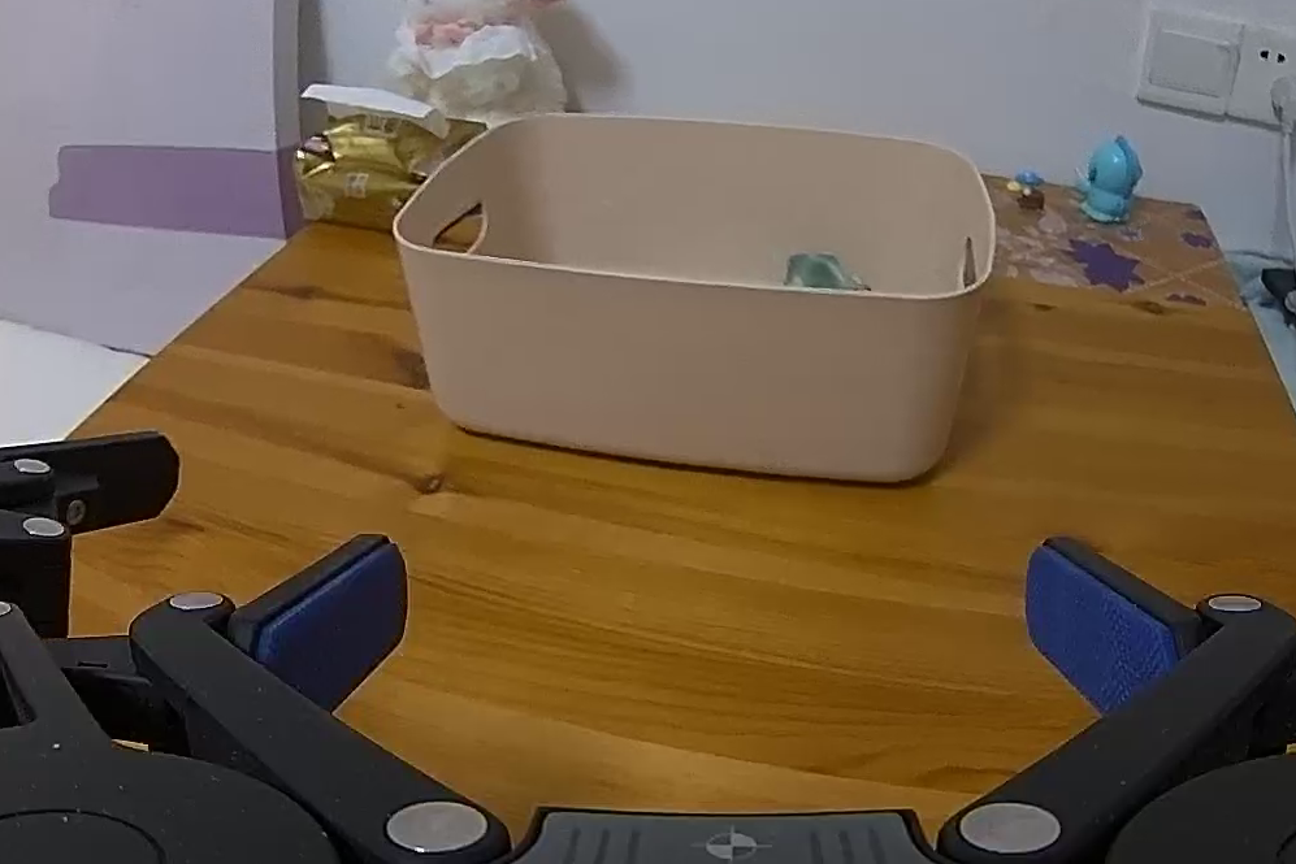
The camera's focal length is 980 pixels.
Q1. Reading the photo left to right like a line of English text, do you come to the gold tissue pack before or after the photo's centre?
A1. before

Q2. Sliding the camera sideways to centre the gold tissue pack, which way should it move, left or right?
A2. left

